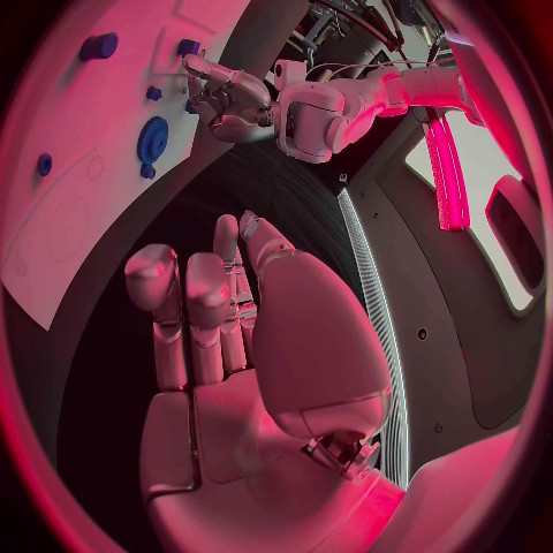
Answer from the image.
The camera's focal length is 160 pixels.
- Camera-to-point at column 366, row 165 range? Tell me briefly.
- Roughly 2.37 m from the viewpoint.
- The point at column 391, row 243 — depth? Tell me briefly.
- Depth: 1.46 m.
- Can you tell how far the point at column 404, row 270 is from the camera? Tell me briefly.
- Estimated at 1.21 m.
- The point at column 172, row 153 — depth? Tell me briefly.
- Around 0.24 m.
